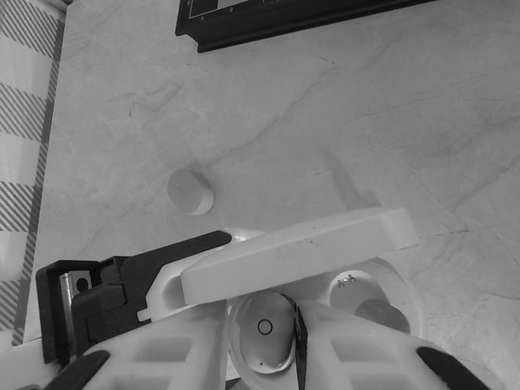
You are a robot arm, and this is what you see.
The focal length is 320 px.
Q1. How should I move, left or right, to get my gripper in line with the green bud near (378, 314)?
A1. Right

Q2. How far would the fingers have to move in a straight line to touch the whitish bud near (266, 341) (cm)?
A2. About 0.9 cm

